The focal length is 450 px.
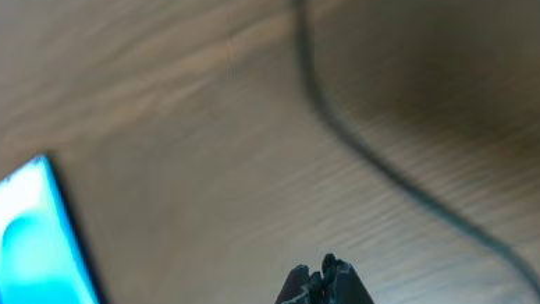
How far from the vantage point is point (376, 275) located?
0.244m

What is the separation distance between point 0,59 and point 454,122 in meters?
0.334

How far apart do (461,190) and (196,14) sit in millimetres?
201

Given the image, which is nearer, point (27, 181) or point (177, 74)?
point (177, 74)

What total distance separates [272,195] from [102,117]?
136 mm

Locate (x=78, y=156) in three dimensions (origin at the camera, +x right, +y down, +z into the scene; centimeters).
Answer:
(-13.1, 0.3, 32.4)

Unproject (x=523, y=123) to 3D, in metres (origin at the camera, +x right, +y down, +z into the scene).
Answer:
(0.134, -0.015, 0.225)

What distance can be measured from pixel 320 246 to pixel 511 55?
14.8cm

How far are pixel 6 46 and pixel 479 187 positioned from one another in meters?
0.352

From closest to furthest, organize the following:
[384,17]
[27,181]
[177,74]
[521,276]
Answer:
1. [521,276]
2. [384,17]
3. [177,74]
4. [27,181]

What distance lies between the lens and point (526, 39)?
22.9 cm

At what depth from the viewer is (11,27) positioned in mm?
361

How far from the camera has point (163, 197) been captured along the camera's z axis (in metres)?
0.296

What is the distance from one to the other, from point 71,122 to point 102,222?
7.6 centimetres

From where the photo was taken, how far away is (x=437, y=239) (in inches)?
9.24

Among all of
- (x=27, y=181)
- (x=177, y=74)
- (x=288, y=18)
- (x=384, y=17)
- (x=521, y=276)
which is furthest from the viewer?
(x=27, y=181)

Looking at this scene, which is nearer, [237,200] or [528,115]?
[528,115]

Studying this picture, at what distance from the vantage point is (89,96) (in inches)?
12.87

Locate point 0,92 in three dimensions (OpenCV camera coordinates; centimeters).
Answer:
(-20.2, -4.5, 35.6)

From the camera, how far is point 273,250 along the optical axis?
10.50 inches

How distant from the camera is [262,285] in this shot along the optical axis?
0.874ft

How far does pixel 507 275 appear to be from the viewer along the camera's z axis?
221 mm

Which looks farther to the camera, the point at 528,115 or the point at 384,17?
the point at 384,17
